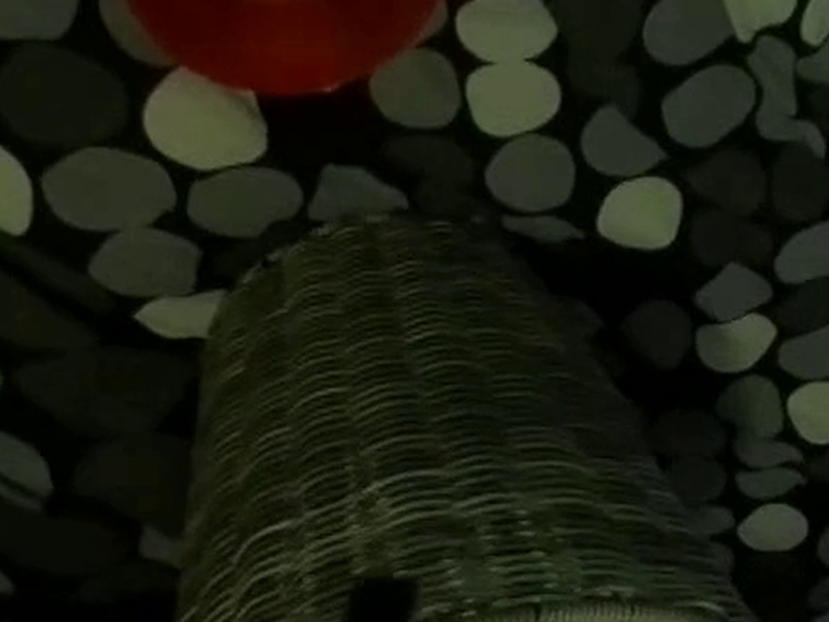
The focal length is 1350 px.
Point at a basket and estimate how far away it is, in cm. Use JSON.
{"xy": [416, 449], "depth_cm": 54.5}
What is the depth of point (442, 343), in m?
0.596
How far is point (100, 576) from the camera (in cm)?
80.6
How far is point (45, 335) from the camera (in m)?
0.666
